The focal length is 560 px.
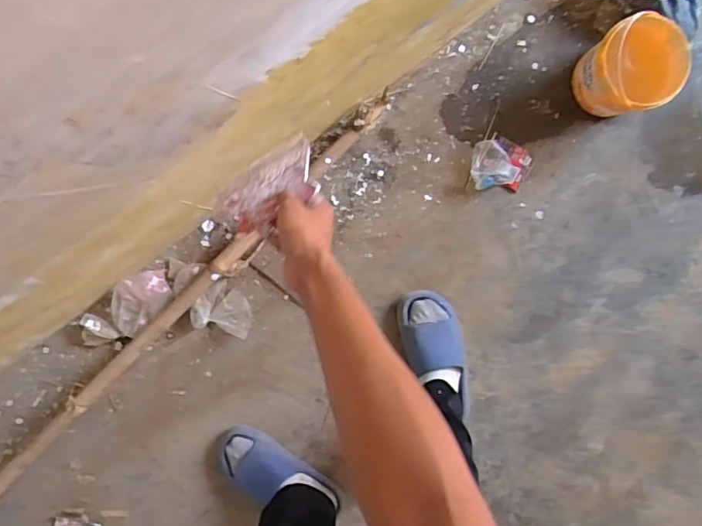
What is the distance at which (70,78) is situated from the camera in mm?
333

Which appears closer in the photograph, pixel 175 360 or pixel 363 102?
pixel 363 102

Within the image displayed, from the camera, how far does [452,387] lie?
3.596 ft

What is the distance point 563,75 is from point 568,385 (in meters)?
0.632

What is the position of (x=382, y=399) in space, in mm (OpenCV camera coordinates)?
(22, 95, 390)

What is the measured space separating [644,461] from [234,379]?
0.896 meters

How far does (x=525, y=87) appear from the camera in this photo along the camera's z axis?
3.602ft

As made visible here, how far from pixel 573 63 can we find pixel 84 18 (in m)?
1.023

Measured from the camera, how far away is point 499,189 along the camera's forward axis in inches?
43.88

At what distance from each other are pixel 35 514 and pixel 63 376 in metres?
0.299

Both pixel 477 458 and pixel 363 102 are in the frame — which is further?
pixel 477 458

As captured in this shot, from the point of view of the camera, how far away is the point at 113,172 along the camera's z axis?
1.668 feet

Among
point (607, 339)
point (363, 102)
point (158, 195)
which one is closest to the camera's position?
point (158, 195)

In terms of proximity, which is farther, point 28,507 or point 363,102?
point 28,507

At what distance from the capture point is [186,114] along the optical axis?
1.659 ft

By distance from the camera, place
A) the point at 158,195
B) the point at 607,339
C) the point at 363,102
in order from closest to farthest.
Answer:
the point at 158,195 → the point at 363,102 → the point at 607,339

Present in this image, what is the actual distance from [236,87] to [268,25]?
90mm

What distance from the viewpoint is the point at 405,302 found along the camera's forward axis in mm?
1129

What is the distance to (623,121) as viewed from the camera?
109.7cm

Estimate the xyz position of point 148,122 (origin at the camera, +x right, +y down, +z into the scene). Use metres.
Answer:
(-0.166, -0.115, 0.463)

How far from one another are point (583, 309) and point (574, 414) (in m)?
0.223

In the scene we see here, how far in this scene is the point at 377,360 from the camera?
41.7cm

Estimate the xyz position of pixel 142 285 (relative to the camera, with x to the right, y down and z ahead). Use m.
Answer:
(-0.408, 0.043, 1.114)
